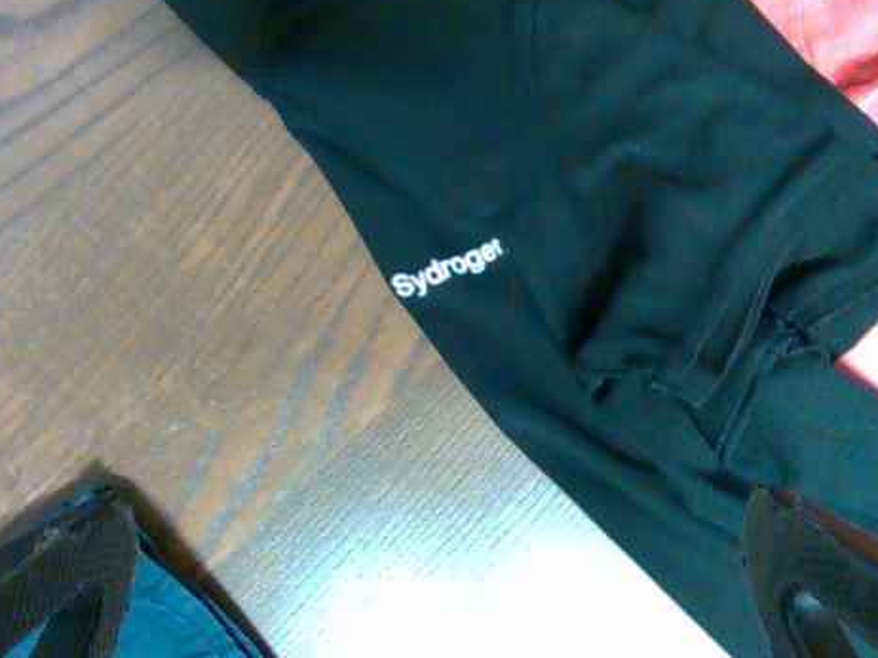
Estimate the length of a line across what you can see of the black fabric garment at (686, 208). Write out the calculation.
True span ≈ 22.3 cm
Edge pixels: (487, 412), (816, 77)
Span in pixels = sqrt((816 - 487)^2 + (412 - 77)^2) = 470 px
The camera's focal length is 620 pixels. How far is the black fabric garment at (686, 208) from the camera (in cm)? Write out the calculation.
Depth = focal length * true span / span in pixels = 620 * 22.3 / 470 = 29.4 cm
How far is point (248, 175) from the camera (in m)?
0.31
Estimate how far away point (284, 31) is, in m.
0.30
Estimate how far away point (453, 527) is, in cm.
31.1
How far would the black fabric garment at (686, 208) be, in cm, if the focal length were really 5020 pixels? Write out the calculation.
Depth = focal length * true span / span in pixels = 5020 * 22.3 / 470 = 238.2 cm
